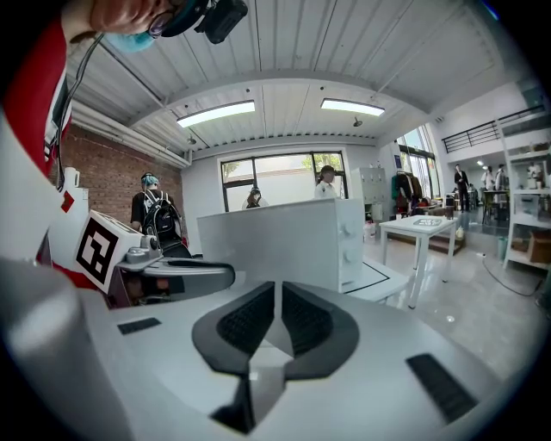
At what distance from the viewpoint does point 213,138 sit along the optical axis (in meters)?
2.64

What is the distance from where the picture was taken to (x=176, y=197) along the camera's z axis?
296.8cm

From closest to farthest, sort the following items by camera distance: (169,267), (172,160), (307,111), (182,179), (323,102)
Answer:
(169,267) < (323,102) < (307,111) < (172,160) < (182,179)

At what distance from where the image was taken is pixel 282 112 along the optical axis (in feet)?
6.84

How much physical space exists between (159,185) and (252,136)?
2.49 metres

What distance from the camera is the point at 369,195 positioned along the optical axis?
2.77 metres

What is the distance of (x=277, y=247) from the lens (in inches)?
5.58

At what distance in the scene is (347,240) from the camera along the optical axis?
31.8 centimetres

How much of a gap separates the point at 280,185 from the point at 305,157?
109.9 centimetres

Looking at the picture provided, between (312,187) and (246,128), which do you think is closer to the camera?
(246,128)

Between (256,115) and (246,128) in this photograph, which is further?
(246,128)

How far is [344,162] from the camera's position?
3322mm

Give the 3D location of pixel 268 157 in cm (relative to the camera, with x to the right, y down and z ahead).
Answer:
(-20.4, -173.2, 340.7)

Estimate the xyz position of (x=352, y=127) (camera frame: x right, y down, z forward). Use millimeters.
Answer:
(1987, -2367, 2665)

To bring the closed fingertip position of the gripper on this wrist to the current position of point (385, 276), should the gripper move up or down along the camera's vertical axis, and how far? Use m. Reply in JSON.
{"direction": "down", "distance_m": 0.130}

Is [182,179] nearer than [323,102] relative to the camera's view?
No

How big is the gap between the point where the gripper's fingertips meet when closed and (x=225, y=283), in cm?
6.7

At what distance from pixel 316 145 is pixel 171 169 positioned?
3900 millimetres

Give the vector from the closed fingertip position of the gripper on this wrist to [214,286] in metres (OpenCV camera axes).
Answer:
(-0.063, 0.024, 0.026)

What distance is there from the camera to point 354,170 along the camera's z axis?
292.1cm

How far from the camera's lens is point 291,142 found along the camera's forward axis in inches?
119.90

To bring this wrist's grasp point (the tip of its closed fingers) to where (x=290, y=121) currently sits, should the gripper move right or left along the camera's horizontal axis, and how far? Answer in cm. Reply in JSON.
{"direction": "right", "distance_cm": 32.7}

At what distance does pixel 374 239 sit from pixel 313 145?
2.87 metres

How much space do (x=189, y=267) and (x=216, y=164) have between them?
376.7 centimetres

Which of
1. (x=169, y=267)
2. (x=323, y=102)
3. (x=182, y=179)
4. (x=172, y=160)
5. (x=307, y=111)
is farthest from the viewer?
(x=182, y=179)

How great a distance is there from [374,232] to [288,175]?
2603mm

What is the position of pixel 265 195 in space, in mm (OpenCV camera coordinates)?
(-270, -641, 3489)
